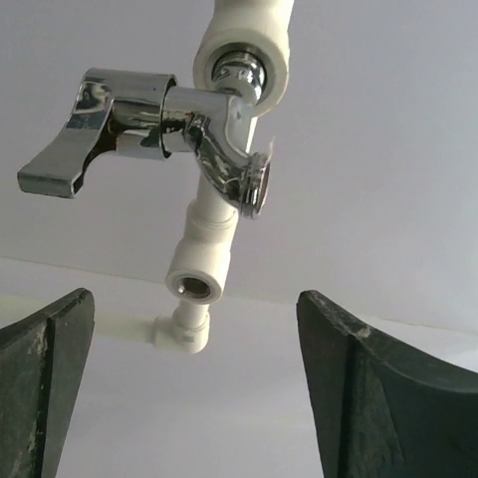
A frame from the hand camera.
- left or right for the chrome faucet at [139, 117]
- left
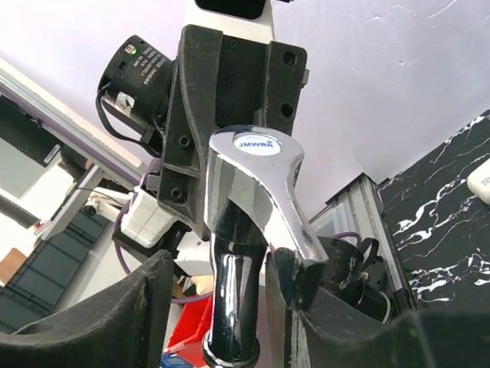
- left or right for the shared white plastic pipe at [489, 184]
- right
